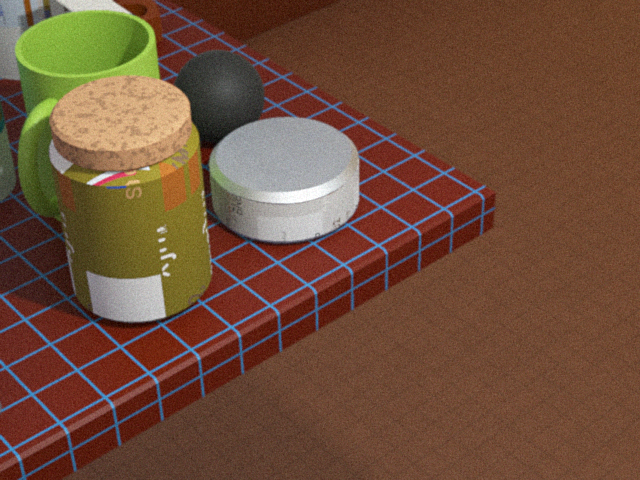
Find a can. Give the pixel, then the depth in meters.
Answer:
[284, 180], 0.701 meters

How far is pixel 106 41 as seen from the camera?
28.95 inches

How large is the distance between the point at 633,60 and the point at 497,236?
22.38 inches

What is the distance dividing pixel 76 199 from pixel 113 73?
89 millimetres

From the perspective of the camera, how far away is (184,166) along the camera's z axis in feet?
2.023

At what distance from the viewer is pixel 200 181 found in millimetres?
639

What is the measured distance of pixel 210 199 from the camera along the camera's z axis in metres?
0.748

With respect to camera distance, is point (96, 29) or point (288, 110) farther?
point (288, 110)

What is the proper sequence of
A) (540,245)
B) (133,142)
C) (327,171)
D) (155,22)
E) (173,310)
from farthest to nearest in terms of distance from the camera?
(540,245) → (155,22) → (327,171) → (173,310) → (133,142)

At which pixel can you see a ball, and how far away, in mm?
(221, 93), 757 mm

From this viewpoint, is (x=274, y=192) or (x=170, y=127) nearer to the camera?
(x=170, y=127)

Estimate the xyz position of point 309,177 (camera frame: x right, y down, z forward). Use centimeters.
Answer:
(-0.6, -3.4, 70.2)

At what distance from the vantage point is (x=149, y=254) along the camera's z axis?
2.066 ft

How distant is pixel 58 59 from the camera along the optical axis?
733 millimetres

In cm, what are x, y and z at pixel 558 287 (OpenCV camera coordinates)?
(32.2, 6.4, 171.9)

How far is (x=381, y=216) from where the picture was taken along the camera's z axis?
731 mm

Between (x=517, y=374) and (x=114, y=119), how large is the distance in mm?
1059

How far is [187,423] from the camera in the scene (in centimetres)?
153.3

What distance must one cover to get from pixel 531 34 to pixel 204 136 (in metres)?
1.596
